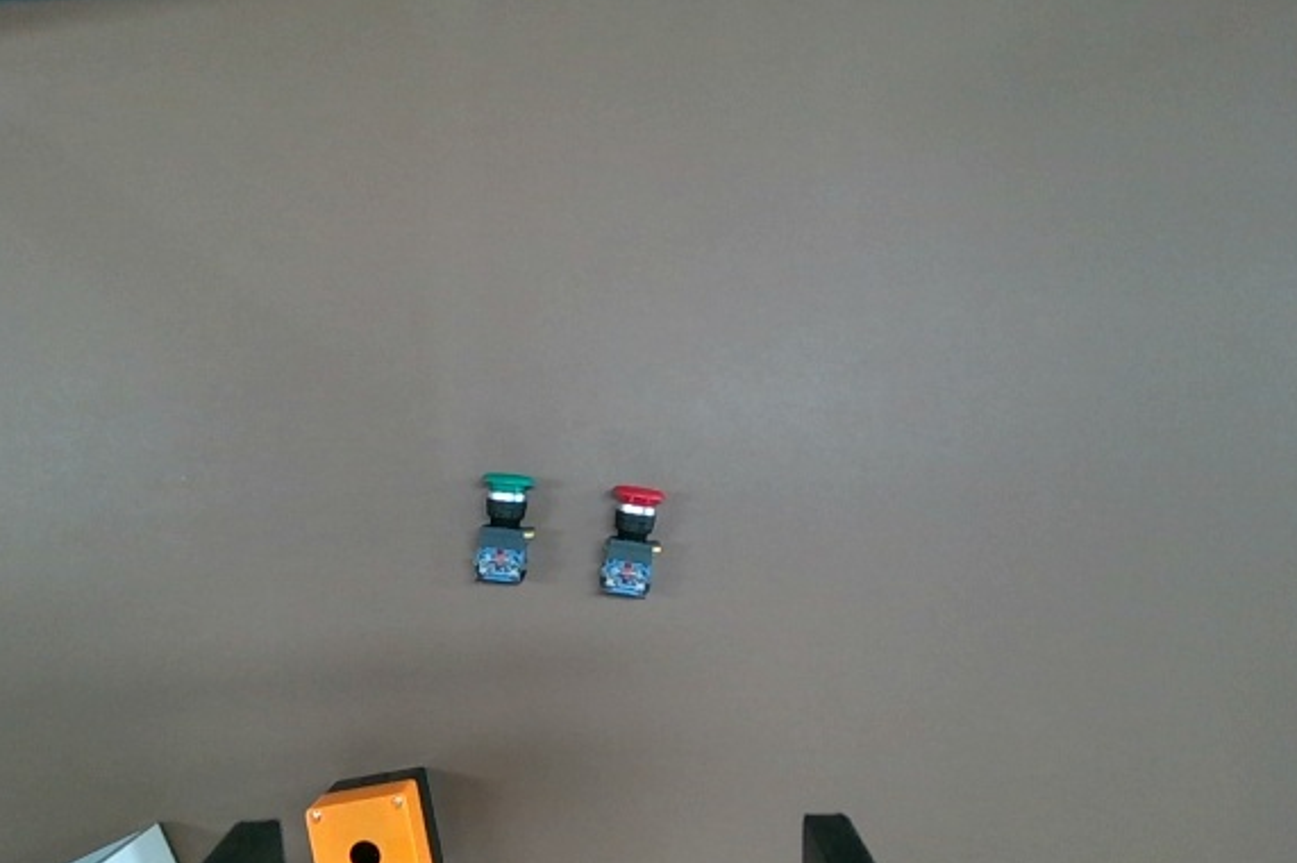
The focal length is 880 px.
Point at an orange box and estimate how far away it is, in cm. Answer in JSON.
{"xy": [373, 827], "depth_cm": 60.7}
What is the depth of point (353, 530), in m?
0.664
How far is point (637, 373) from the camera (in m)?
0.652
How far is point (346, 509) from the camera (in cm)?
66.4
